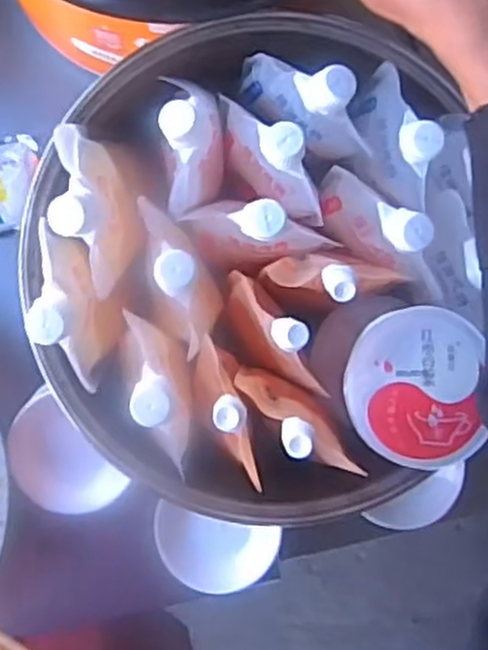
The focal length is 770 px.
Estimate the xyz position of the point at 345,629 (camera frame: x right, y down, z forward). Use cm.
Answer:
(16.4, 47.7, 132.5)

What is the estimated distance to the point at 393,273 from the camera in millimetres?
495

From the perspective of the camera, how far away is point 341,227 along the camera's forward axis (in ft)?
1.634

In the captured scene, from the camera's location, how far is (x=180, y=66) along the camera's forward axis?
489mm

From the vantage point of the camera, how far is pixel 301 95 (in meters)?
0.463

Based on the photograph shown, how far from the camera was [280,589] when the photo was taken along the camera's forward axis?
4.425 feet

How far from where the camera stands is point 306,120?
478mm

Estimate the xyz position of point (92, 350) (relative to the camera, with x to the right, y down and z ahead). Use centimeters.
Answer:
(-9.2, 1.3, 47.8)

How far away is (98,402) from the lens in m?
0.477

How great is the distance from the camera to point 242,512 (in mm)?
492

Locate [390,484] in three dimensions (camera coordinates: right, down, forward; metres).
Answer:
(0.089, 0.093, 0.485)

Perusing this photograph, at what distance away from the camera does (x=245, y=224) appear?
1.469 ft

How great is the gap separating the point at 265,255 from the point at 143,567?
0.338 meters
